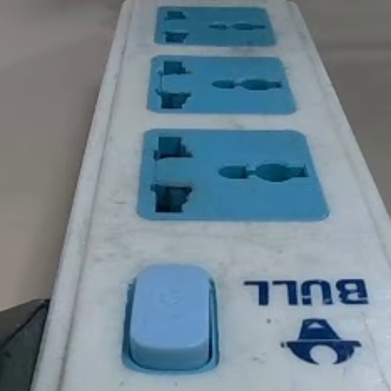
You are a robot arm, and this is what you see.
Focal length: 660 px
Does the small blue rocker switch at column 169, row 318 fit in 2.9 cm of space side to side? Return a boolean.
True

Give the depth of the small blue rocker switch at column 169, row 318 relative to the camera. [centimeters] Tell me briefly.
Its depth is about 8.8 cm.

